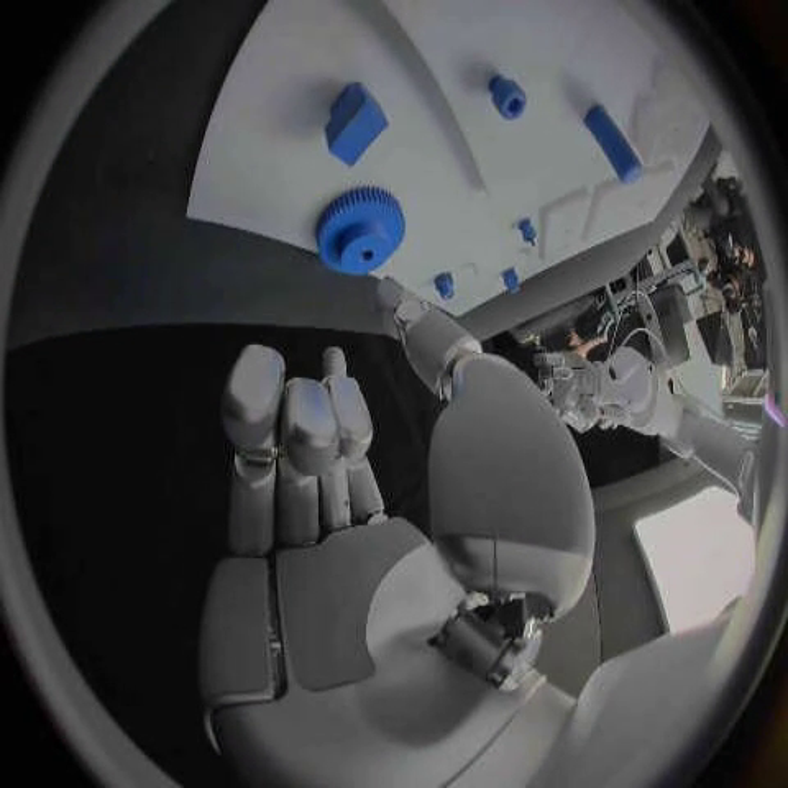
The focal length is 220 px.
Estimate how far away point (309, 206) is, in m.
0.108
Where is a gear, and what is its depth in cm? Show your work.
Location: (363, 229)
Endpoints: (359, 187), (359, 273)
Apparent span = 273 - 187 = 86 px
True span ≈ 4.9 cm
Distance from the camera = focal length * true span / apparent span = 220 * 4.9 / 86 = 12.5 cm
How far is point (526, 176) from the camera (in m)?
0.114
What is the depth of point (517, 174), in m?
0.112
